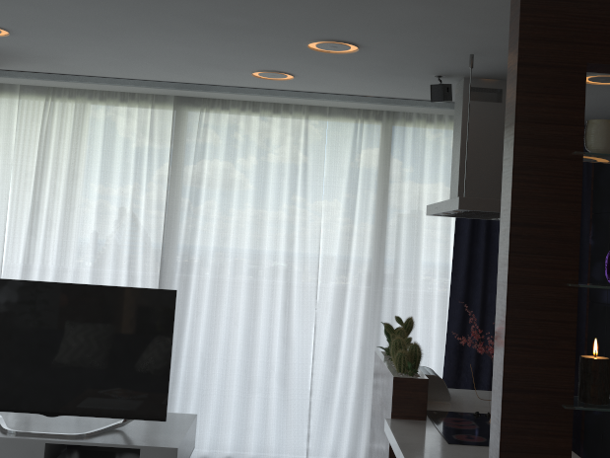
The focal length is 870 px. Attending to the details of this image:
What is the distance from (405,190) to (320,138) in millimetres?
712

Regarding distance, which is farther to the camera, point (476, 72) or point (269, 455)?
point (269, 455)

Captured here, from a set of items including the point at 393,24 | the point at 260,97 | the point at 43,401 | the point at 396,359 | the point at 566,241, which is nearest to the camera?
the point at 566,241

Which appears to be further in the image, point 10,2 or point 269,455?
point 269,455

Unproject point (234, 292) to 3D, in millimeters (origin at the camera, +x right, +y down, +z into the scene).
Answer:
(-492, 438, 6129)

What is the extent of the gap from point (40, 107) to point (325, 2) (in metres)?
3.41

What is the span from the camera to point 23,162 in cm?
616

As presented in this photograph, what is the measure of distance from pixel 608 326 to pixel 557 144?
3836 mm

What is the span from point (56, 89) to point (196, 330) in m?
1.97

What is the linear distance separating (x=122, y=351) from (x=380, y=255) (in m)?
2.06

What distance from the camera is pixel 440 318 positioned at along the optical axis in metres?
6.14

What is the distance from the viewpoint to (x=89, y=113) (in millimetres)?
6208

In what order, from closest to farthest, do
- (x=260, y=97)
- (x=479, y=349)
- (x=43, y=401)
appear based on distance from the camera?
(x=479, y=349), (x=43, y=401), (x=260, y=97)

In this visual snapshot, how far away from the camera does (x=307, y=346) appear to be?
6141mm

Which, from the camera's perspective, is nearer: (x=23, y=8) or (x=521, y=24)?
(x=521, y=24)

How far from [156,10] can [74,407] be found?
88.9 inches

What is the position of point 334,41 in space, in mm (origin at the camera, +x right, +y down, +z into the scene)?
(139, -880, 4048)

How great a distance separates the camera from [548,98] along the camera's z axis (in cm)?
215

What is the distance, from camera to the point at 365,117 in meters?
6.20

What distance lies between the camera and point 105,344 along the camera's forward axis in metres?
4.81

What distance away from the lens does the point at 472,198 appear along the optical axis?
411 centimetres

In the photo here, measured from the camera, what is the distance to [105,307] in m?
4.81

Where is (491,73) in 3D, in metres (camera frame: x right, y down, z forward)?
(0.99, -0.82, 4.55)
